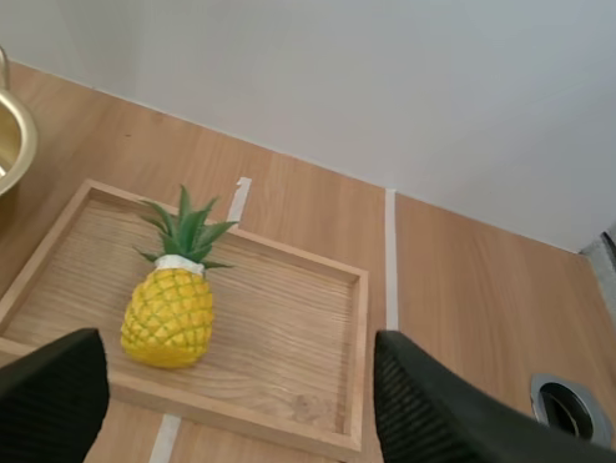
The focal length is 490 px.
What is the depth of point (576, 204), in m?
0.549
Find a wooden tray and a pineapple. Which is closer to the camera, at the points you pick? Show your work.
Wooden tray: pixel (279, 376), depth ≈ 36.2 cm
Pineapple: pixel (168, 320), depth ≈ 30.5 cm
Comparison: 30.5 < 36.2
Closer to the camera: pineapple
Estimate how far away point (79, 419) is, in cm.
10.1
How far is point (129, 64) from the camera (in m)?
0.497
